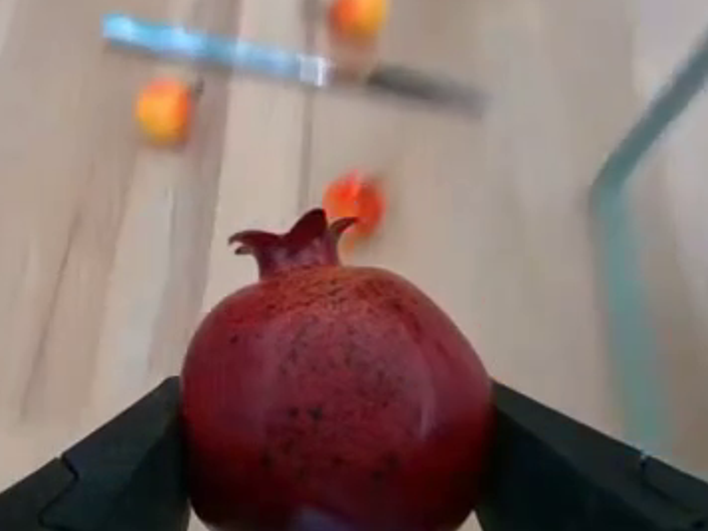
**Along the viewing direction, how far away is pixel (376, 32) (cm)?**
Somewhere near 39.9 centimeters.

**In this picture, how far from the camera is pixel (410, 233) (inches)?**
Approximately 13.2 inches.

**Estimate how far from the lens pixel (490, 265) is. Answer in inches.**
Around 13.1 inches.

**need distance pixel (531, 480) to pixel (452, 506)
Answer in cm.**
Roughly 1.2 centimeters in a straight line.

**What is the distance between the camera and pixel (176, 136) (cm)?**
The camera is 33.8 centimeters from pixel (176, 136).

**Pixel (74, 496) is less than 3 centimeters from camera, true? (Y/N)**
N

